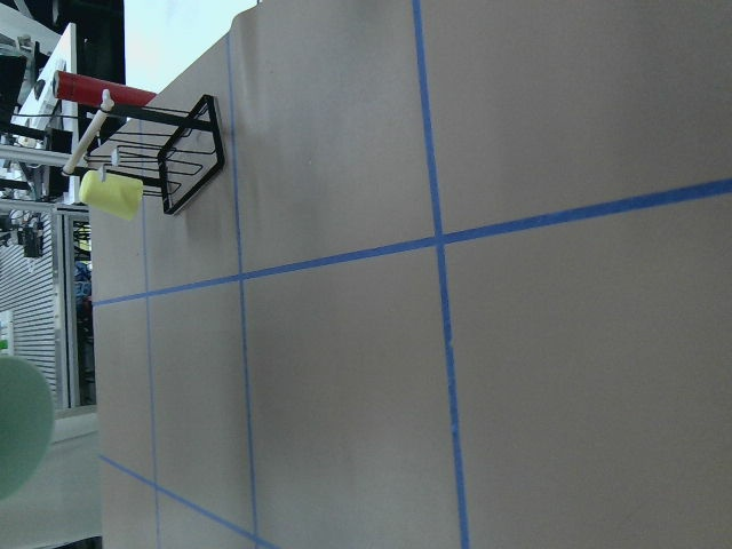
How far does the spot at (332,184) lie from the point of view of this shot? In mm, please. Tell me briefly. From where the picture was taken, the spot at (332,184) is about 621 millimeters away.
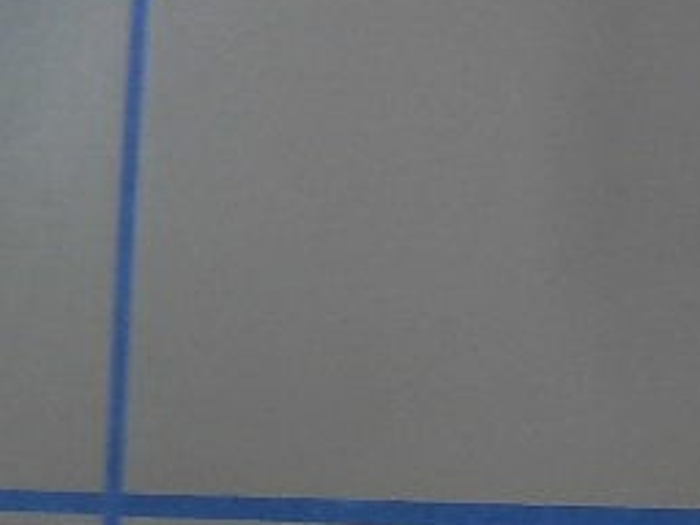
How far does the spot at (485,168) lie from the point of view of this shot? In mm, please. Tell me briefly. From where the picture was taken, the spot at (485,168) is about 503 millimeters away.
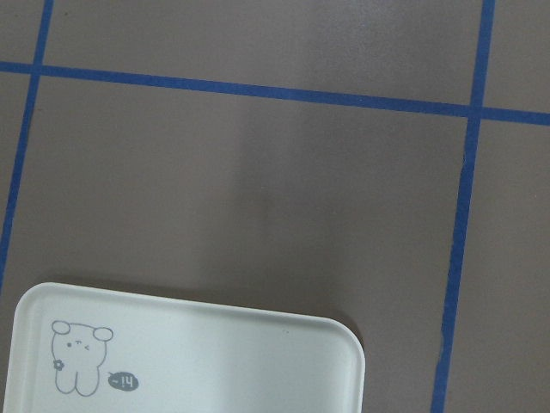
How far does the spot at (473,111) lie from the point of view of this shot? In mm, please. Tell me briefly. From where the picture was taken, the spot at (473,111) is about 330 millimeters away.
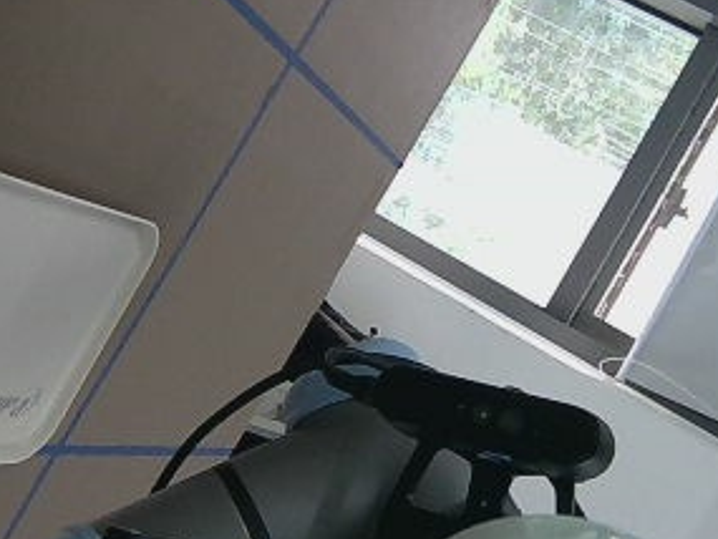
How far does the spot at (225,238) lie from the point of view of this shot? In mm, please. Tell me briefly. From where the picture was taken, the spot at (225,238) is about 1101 millimeters away.
